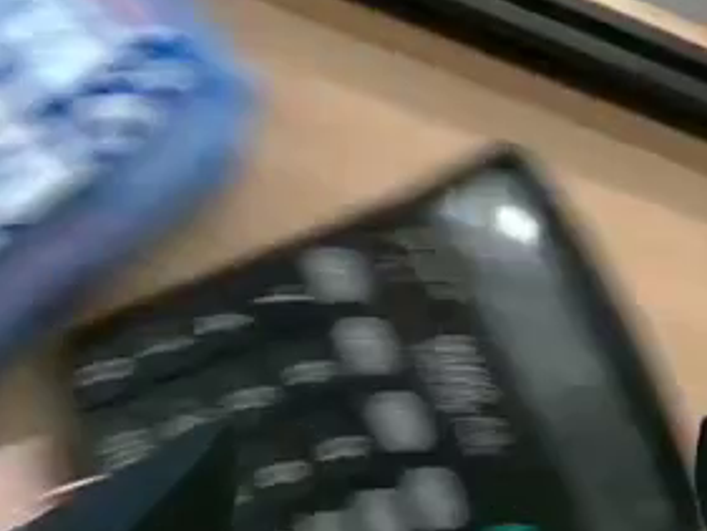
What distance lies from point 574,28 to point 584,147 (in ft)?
0.121

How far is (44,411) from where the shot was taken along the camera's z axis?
22.3 cm

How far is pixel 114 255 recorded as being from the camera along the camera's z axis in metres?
0.211

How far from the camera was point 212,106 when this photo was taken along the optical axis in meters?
0.208

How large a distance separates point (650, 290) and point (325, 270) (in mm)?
107

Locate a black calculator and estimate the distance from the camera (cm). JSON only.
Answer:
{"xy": [396, 441], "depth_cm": 21.8}

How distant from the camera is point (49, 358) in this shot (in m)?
0.226

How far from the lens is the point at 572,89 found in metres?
0.269

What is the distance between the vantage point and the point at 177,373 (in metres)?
0.219

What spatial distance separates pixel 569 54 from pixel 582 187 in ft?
0.138

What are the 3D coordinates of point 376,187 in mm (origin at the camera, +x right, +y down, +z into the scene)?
(7, -23, 252)

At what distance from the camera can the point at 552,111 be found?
0.266m

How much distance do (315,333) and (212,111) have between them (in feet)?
0.208

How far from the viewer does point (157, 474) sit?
8.6cm

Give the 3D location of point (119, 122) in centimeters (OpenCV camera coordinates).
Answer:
(-5.5, -3.4, 19.9)
